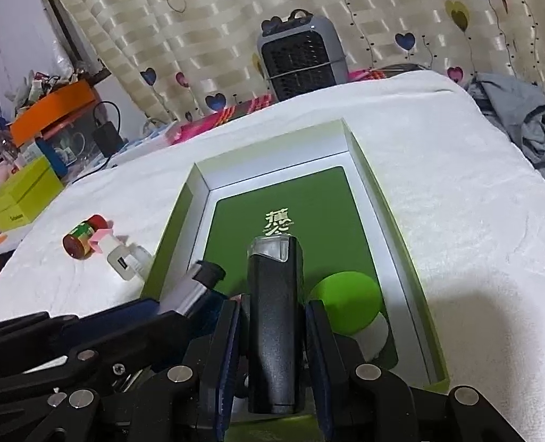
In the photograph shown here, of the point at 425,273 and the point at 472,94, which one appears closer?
the point at 425,273

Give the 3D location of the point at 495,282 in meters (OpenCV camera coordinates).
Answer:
(0.115, 0.031, 0.137)

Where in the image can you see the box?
(393, 270)

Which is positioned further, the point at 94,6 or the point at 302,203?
the point at 94,6

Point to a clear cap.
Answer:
(376, 339)

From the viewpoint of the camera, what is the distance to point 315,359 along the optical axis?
0.288ft

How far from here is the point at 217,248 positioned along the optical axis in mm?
243

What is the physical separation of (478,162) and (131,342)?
0.257 metres

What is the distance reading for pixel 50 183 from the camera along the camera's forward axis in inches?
26.95

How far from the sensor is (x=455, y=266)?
15.6 centimetres

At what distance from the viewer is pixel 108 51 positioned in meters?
0.699

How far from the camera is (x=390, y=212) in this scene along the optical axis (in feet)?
0.521

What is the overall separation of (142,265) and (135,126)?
2.709ft

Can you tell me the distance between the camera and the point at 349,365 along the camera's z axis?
8.3cm

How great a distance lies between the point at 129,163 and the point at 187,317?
0.463 meters

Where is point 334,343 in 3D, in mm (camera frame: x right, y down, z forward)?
(18, 36, 90)

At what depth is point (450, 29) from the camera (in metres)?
0.554

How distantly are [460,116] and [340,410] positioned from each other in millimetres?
311

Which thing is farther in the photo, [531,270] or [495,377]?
[531,270]
